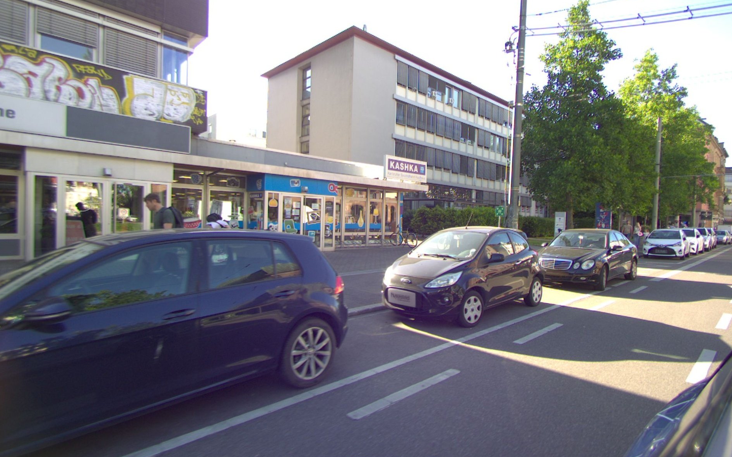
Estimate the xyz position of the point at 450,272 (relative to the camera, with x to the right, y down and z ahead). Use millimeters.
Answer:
(1246, 621, 5679)

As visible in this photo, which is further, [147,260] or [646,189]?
[646,189]

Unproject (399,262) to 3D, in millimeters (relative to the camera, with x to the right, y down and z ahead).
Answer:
(554, 542, 6473)

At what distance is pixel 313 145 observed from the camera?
33.5m

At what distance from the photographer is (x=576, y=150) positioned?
24438mm

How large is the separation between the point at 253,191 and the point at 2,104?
7.63m

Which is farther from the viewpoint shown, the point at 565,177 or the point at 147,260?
the point at 565,177

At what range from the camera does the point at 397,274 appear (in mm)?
6185

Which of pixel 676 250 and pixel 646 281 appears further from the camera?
pixel 676 250

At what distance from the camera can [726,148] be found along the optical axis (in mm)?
74535

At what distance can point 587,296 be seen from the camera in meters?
8.26

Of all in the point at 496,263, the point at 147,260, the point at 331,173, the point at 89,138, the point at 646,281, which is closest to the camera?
the point at 147,260

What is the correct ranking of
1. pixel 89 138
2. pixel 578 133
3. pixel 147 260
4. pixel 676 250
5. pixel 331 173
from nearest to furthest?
pixel 147 260
pixel 89 138
pixel 331 173
pixel 676 250
pixel 578 133

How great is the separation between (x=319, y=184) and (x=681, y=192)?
42.6 m

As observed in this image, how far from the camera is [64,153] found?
30.8 ft

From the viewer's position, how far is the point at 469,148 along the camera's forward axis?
137 feet

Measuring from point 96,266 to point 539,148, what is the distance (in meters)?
27.6

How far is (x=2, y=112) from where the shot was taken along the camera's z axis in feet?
28.3

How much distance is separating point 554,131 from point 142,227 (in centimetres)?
2370

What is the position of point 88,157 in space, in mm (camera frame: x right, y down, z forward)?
(-7147, -1761, 9784)

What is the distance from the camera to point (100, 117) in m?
9.91

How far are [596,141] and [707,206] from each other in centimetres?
5105

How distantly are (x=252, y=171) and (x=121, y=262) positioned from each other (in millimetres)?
11232
